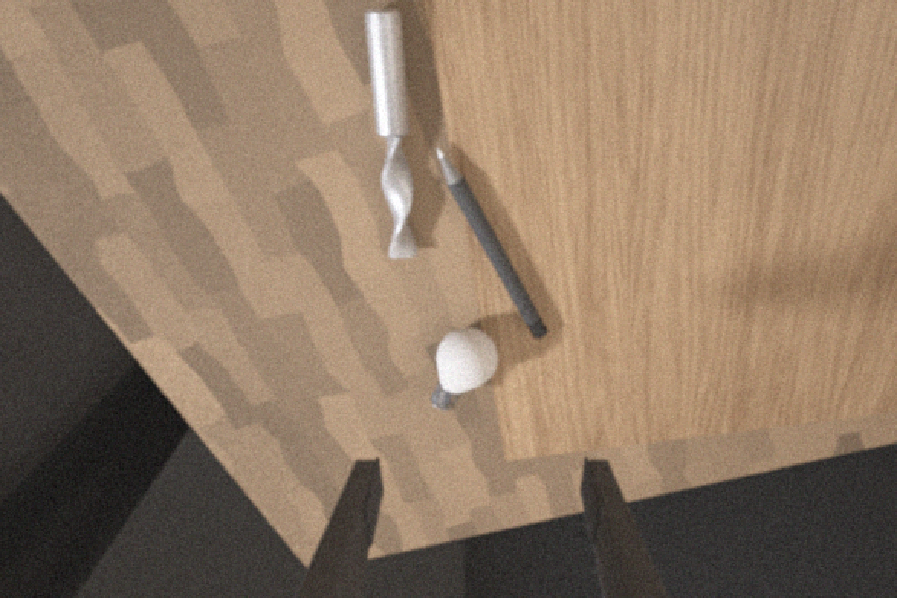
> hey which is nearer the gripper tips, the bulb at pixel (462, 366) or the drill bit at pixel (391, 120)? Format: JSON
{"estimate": "bulb"}
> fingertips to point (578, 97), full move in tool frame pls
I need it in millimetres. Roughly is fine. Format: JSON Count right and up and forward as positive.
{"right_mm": 34, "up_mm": 96, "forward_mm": 86}
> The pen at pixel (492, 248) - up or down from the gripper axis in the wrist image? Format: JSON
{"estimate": "up"}
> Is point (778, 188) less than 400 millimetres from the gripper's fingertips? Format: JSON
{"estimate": true}
